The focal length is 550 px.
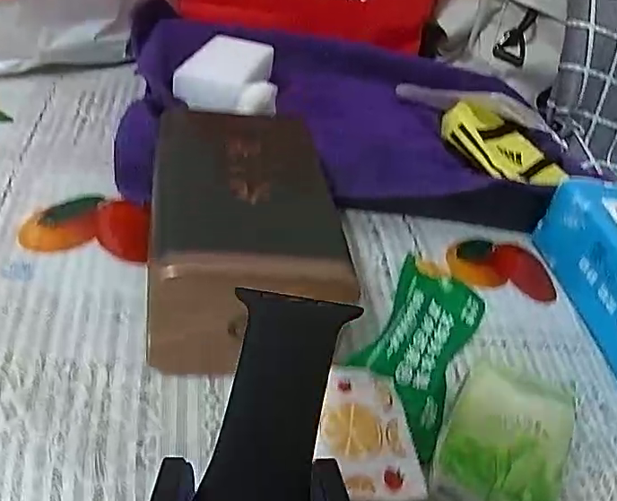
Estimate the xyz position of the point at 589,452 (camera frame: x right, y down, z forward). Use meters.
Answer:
(0.150, 0.098, 0.246)

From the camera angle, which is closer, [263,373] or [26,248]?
[263,373]

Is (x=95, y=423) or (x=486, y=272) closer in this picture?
(x=95, y=423)

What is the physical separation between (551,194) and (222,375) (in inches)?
9.85

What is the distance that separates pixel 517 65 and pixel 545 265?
9.70 inches

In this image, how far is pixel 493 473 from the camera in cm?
19.8

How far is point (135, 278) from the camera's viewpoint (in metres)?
0.260

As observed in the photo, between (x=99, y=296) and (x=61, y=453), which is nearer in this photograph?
(x=61, y=453)

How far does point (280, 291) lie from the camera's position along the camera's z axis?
0.661 feet

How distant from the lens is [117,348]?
0.227 m

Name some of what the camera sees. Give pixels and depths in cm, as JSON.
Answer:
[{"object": "black watch strap", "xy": [268, 421], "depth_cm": 11.5}, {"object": "brown box", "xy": [244, 224], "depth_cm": 21.2}, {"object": "orange-print sachet", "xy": [365, 435], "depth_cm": 21.5}, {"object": "purple towel", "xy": [347, 116], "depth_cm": 43.0}, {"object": "green snack packet", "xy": [423, 332], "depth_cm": 27.3}]

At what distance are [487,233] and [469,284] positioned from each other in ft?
0.201

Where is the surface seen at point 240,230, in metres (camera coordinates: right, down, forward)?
(-0.026, -0.008, 0.208)

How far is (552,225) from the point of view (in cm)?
34.6

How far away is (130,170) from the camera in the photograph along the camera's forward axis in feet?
0.944

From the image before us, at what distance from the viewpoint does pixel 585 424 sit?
261mm

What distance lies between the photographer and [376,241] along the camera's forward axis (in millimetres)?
325

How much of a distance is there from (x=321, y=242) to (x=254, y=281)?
33 mm
